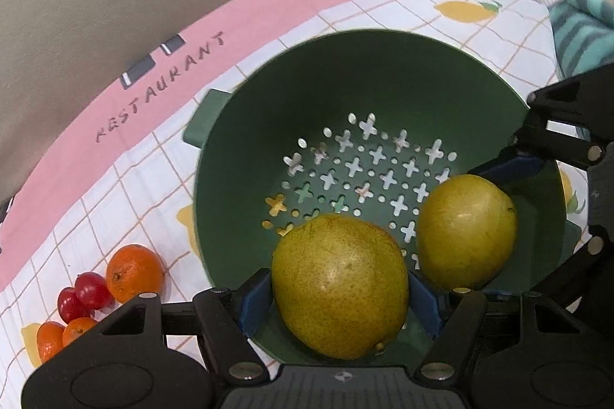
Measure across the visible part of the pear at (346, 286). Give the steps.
Actual size: about 5.6 cm
Opposite edges: (272, 289), (409, 284)
Size in the image = sqrt((409 - 272)^2 + (289 - 284)^2) = 137 px
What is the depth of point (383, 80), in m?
0.212
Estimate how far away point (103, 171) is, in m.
0.242
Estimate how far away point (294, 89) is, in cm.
19.3
